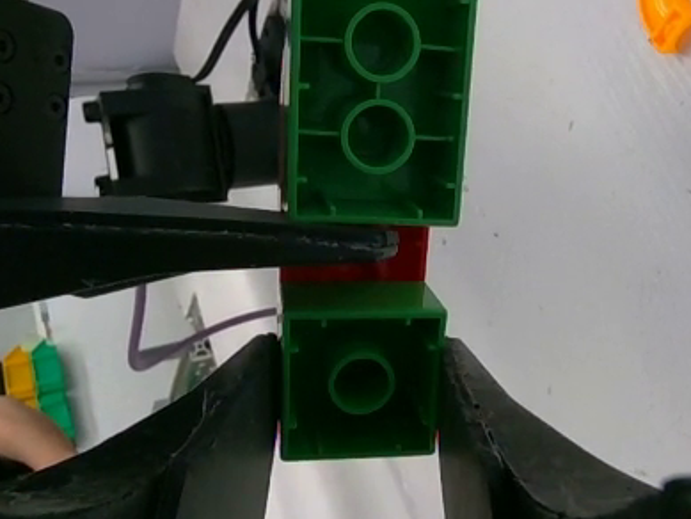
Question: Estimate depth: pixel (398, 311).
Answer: Approximately 0.13 m

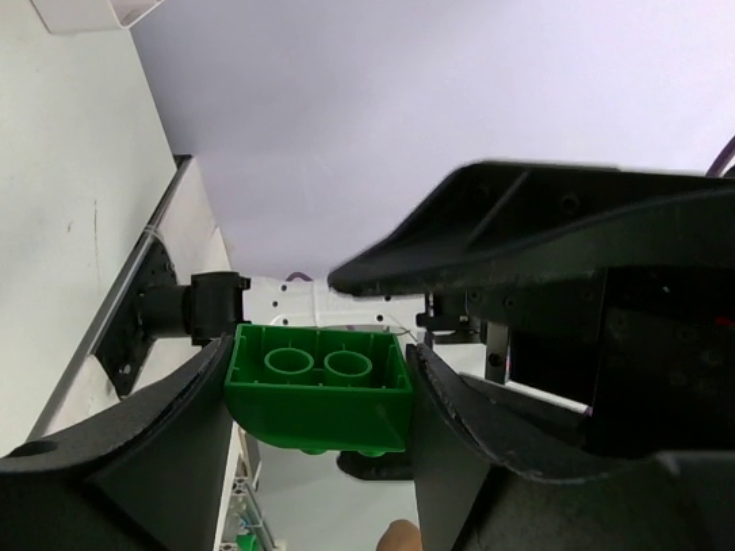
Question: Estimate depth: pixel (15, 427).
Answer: Approximately 0.40 m

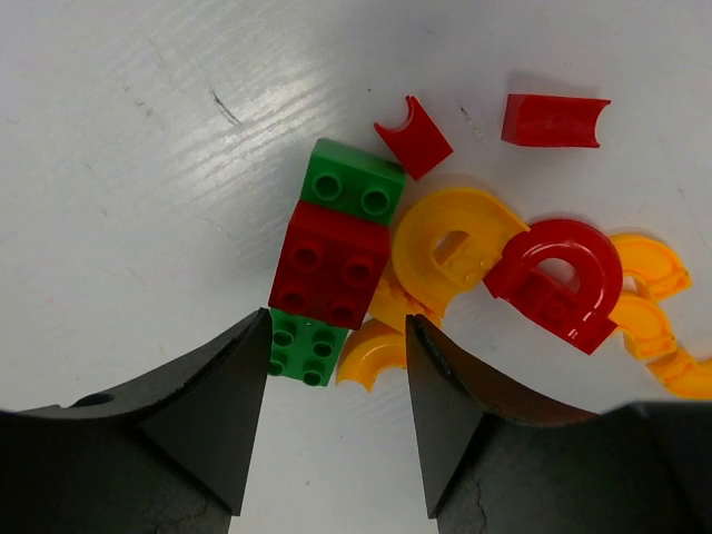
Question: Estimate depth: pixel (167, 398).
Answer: Approximately 0.08 m

